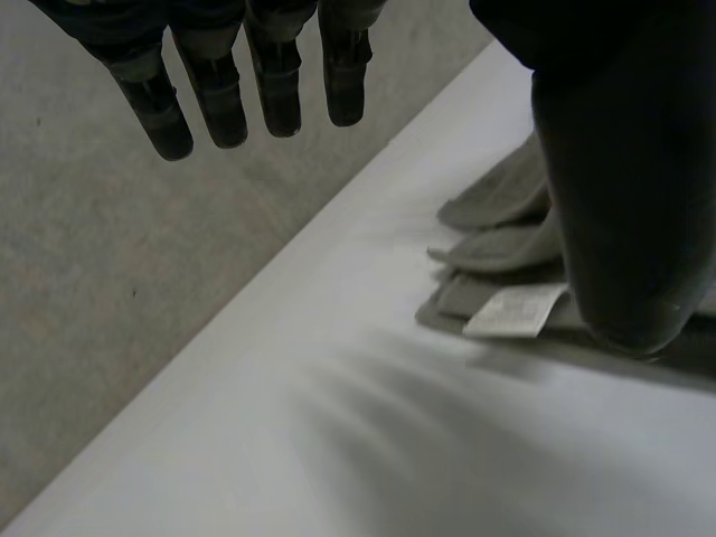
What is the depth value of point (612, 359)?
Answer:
19.4 centimetres
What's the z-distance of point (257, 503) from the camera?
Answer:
26.1 centimetres
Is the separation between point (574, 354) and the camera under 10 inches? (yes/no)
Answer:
Yes
